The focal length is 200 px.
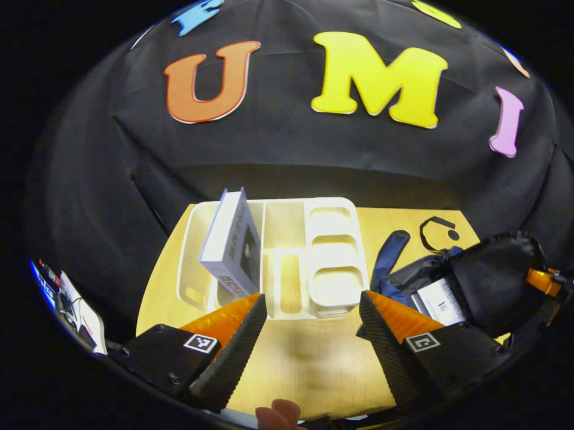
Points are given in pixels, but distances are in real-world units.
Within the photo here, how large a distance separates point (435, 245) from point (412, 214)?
0.523 ft

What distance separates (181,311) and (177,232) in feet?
0.973

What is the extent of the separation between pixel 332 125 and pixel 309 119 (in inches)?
2.28

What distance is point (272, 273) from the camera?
443 millimetres

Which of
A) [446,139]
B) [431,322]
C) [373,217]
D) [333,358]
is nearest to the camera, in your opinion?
[431,322]

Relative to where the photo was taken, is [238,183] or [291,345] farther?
[238,183]

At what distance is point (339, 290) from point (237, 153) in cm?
44.9

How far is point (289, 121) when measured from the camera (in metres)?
0.406

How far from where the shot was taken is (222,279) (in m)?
0.244

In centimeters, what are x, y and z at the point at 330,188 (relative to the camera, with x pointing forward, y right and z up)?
(54.4, 12.6, 9.0)

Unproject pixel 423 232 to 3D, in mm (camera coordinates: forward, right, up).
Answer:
(483, 423, -61)

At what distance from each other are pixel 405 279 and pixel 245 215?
36.0 cm

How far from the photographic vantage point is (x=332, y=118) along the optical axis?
0.387 m

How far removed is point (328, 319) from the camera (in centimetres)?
34.4

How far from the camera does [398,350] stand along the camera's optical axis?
55 mm

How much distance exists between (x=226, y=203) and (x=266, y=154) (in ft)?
0.836

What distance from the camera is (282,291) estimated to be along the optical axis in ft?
1.334

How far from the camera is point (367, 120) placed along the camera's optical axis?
376 millimetres

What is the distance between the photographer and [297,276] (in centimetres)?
43.2

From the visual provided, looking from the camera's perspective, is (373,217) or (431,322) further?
(373,217)

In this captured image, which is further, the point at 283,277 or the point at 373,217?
the point at 373,217

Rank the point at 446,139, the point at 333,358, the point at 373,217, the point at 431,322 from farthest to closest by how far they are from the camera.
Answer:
the point at 373,217, the point at 446,139, the point at 333,358, the point at 431,322

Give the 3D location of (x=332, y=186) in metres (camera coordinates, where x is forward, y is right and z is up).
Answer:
(0.537, 0.130, 0.095)
